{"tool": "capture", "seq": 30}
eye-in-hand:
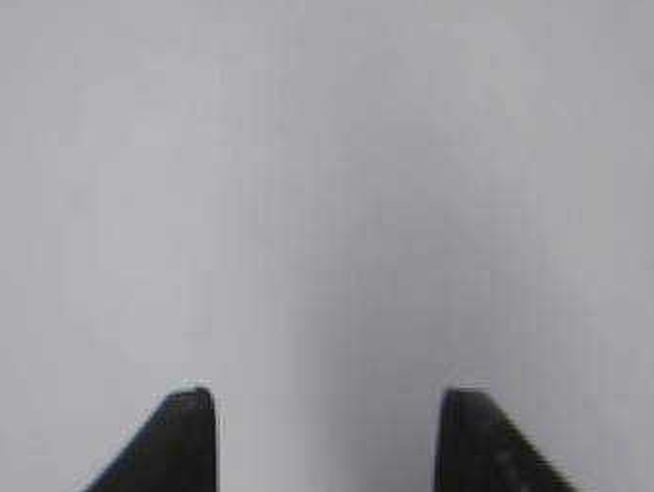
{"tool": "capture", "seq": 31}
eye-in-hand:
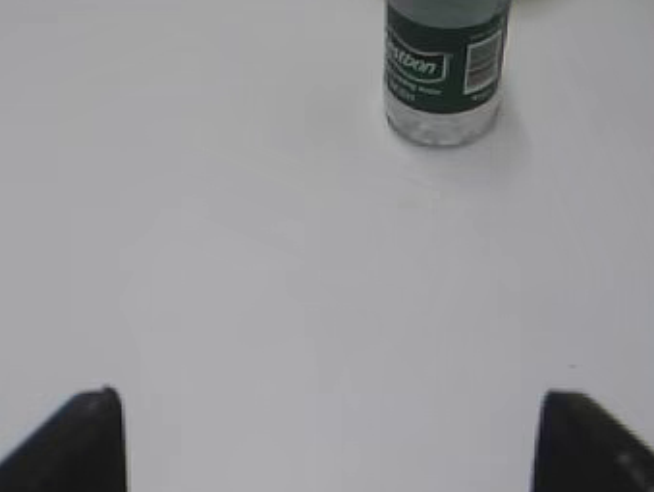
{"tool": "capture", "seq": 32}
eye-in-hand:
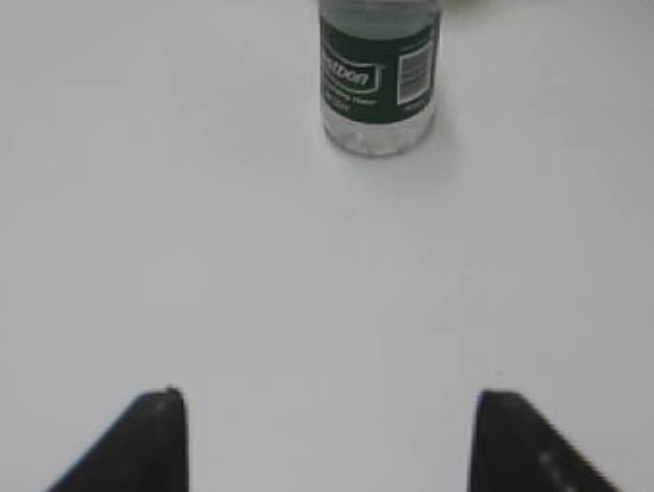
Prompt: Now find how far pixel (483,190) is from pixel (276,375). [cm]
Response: The segment joining pixel (276,375) and pixel (483,190) has a length of 14.4 centimeters.

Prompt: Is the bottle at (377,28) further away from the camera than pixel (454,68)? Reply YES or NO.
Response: NO

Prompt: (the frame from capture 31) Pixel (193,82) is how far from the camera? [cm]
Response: The z-distance from the camera to pixel (193,82) is 51.0 centimeters.

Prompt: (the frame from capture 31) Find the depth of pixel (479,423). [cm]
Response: The image puts pixel (479,423) at a depth of 37.9 centimeters.

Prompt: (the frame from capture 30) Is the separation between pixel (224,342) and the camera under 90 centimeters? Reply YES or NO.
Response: YES

